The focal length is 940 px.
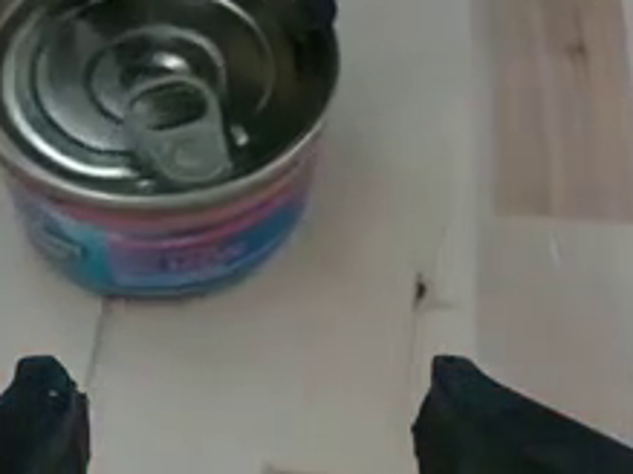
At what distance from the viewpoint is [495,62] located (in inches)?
10.98

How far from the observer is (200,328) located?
8.94 inches

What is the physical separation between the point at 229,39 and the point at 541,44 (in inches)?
4.03

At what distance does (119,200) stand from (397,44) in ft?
0.377

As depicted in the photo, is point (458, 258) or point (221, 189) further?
point (458, 258)

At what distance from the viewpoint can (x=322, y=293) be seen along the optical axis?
234 millimetres

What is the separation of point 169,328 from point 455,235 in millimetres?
76

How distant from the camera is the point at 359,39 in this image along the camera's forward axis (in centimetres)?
28.2

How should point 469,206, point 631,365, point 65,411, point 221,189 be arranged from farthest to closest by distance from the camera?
1. point 469,206
2. point 631,365
3. point 221,189
4. point 65,411

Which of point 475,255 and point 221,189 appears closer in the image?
point 221,189

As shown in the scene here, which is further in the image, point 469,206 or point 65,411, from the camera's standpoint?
point 469,206

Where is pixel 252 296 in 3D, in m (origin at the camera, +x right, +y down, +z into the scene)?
(-0.016, 0.015, 0.233)

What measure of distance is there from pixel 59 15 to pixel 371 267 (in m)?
0.100

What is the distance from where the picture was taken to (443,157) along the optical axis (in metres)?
0.260

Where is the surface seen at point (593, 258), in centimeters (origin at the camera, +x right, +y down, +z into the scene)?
(6.7, 0.5, 24.4)

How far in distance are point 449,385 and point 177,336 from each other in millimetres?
133

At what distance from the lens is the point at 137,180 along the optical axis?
0.667ft

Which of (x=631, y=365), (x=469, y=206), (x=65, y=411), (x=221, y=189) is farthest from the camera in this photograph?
(x=469, y=206)

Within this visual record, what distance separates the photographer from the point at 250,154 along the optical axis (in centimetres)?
21.0

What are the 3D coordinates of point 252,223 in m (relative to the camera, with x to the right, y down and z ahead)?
(-0.015, -0.003, 0.219)

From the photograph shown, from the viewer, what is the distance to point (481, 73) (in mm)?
277

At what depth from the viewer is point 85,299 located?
23.0 cm

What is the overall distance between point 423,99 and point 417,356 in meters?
0.080
